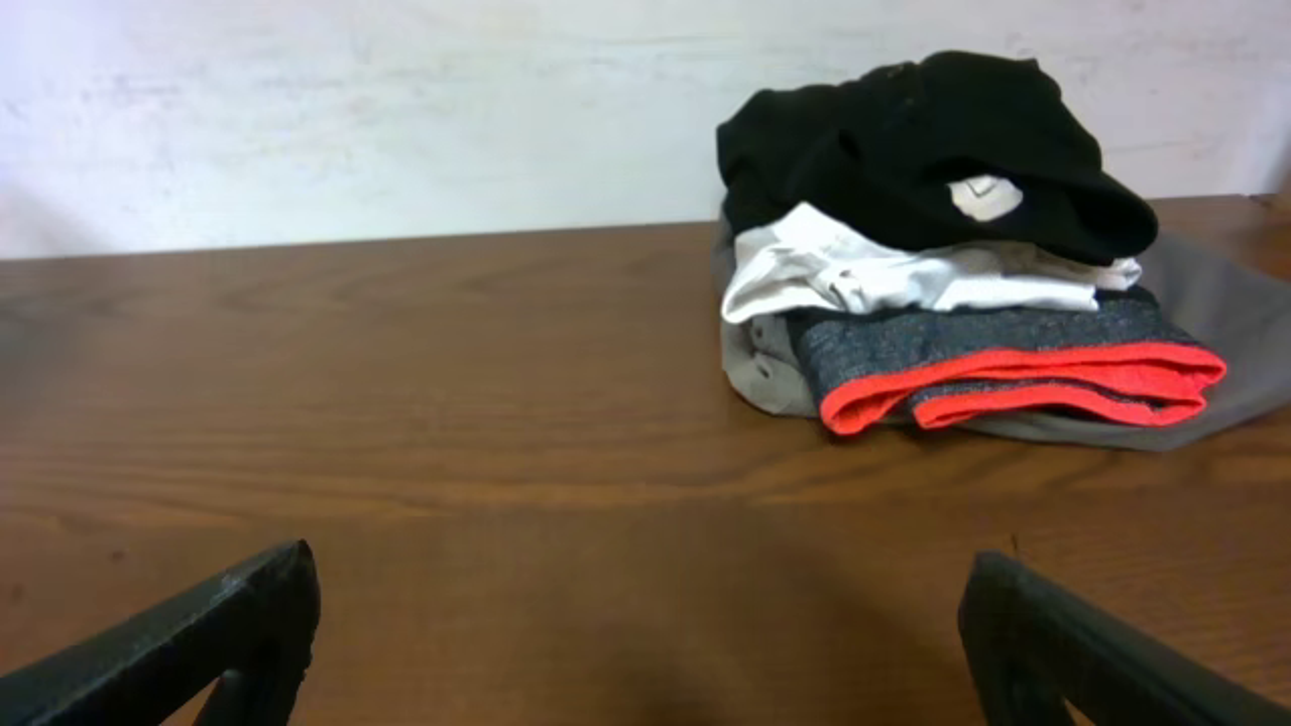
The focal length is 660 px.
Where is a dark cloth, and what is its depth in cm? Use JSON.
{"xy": [858, 148], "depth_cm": 31.7}
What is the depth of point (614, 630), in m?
0.260
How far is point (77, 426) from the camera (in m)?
0.393
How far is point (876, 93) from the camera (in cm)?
40.6
